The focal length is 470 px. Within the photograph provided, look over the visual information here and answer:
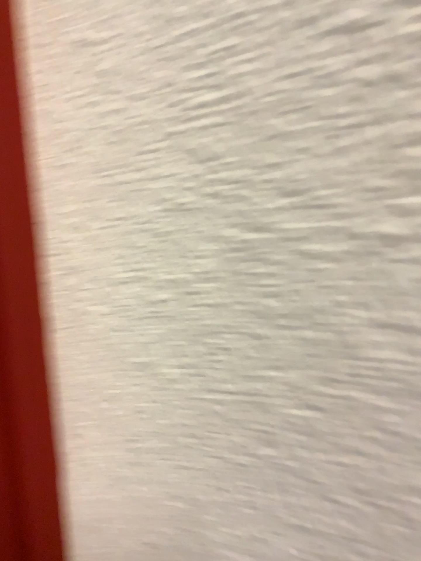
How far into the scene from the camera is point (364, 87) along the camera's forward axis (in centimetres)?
18

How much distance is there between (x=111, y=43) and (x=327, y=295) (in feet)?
0.57

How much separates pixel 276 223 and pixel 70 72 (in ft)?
0.50

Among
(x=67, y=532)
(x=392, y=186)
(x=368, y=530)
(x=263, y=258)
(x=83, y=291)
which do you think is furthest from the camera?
(x=67, y=532)

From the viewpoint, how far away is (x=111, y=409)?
290 millimetres

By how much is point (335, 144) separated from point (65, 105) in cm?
16

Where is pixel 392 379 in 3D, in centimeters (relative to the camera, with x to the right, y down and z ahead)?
(7, 4, 17)

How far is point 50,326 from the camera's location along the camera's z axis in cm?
32

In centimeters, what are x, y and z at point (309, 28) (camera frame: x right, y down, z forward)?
(4, -9, 17)

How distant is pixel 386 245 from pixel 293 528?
0.11 meters

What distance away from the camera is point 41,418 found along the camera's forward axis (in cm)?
35

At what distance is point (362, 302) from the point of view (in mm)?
177

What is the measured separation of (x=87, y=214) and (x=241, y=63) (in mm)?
125

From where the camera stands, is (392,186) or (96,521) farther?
(96,521)

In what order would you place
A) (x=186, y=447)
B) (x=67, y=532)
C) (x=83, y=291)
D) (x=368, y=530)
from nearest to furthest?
(x=368, y=530), (x=186, y=447), (x=83, y=291), (x=67, y=532)

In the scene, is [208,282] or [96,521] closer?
[208,282]

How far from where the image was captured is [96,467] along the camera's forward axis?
0.31 metres

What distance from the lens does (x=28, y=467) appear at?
356 millimetres

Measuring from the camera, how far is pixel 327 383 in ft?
0.58

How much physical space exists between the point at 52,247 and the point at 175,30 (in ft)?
0.52

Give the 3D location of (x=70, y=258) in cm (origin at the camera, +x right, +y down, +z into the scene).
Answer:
(-9, -1, 29)

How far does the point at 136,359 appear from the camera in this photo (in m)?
0.26

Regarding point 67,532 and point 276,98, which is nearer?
point 276,98
